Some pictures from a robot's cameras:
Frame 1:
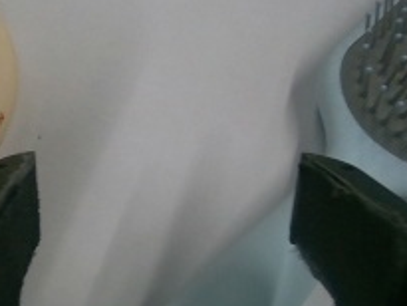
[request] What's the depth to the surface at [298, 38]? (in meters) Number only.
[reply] 0.194
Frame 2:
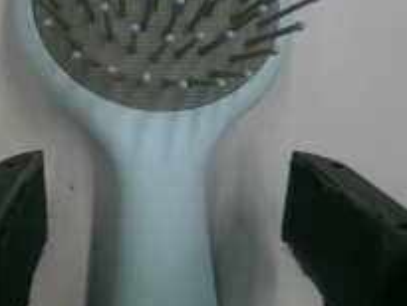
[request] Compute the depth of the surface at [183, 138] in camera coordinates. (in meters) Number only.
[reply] 0.099
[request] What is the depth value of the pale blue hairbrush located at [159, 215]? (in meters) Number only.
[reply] 0.093
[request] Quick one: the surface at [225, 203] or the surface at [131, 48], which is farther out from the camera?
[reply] surface at [225, 203]
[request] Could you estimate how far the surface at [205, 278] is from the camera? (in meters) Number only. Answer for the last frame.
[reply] 0.094
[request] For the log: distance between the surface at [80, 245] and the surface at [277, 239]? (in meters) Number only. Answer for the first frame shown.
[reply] 0.064
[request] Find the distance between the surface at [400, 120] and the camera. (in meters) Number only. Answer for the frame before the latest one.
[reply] 0.150
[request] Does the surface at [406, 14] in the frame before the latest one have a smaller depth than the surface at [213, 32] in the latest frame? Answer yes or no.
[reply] no
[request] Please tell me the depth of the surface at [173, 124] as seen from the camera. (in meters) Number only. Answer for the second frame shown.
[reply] 0.099
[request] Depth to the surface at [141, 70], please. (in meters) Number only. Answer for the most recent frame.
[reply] 0.089
